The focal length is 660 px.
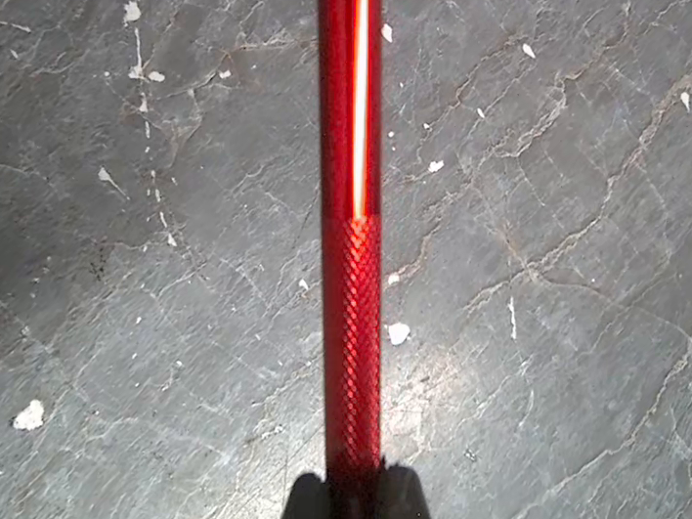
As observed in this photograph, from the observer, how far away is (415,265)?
0.758 ft

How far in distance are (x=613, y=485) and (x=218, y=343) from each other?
6.25 inches

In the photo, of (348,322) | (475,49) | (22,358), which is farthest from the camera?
(475,49)

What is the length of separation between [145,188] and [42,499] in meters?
0.085

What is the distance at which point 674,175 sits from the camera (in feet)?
0.883

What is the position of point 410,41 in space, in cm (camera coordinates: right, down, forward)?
(2.4, -7.4, 22.8)

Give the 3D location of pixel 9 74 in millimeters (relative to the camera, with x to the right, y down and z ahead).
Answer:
(-97, -51, 186)

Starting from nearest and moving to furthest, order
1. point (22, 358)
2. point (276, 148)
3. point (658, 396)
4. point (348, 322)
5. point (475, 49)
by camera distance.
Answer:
point (348, 322), point (22, 358), point (276, 148), point (475, 49), point (658, 396)

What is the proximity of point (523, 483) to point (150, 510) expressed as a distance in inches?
5.02

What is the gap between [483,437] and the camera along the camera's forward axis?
0.242m

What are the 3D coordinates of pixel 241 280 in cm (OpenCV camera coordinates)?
(-3.3, 0.5, 21.1)

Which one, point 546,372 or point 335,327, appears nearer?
point 335,327

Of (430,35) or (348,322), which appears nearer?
(348,322)

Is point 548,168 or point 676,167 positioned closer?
point 548,168

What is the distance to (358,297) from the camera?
3.20 inches

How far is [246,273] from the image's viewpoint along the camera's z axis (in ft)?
0.694

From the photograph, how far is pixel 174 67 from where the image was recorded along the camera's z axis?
0.201m

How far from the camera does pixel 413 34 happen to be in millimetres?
228

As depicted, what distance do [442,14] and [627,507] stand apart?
0.615ft

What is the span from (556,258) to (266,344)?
0.373ft

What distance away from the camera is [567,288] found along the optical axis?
253mm

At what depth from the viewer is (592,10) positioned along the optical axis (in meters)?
0.254

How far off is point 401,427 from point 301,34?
0.420ft
